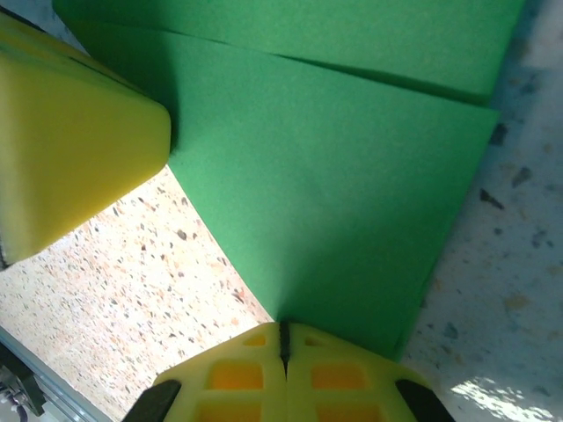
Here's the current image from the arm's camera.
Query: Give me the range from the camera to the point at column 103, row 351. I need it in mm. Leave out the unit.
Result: 182
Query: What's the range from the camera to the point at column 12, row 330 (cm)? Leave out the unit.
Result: 27.8
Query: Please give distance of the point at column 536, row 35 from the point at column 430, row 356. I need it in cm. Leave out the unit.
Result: 6.0
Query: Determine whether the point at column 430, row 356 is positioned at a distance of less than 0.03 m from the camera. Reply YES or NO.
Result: NO
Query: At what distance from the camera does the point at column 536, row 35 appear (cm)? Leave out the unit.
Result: 4.3
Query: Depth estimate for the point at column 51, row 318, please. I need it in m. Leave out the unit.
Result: 0.208
